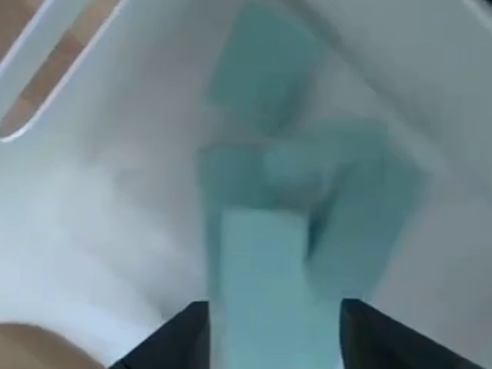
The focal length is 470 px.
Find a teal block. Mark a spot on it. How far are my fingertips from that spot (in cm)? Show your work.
Where the fingertips would meet: pixel (281, 317), depth ≈ 10.9 cm
Teal block: pixel (273, 51), depth ≈ 18.0 cm
Forward = object depth - fingertip depth = 18.0 - 10.9 = 7.1 cm
Right of the fingertips ≈ 0.4 cm
Down from the fingertips ≈ -9.0 cm
Distance = √(forward² + right² + down²) = √(7.1² + 0.4² + (-9.0)²) = 11.5 cm
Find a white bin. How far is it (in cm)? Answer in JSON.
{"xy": [48, 228], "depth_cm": 19.4}
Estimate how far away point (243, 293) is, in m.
0.19
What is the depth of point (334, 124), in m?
0.19
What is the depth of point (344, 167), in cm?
19.2
